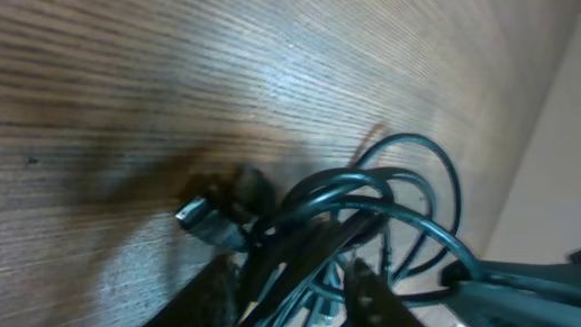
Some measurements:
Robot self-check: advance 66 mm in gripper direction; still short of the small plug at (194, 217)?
No
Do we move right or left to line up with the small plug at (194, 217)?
Pretty sure it's left.
